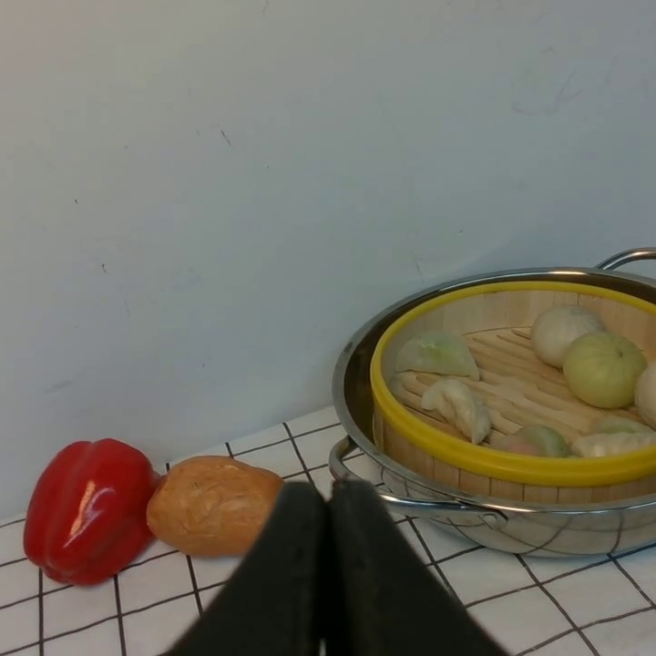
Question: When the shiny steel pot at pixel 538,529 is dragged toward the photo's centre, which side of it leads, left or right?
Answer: Left.

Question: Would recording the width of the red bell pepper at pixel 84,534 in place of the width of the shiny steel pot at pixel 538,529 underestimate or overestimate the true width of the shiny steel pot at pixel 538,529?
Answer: Underestimate.

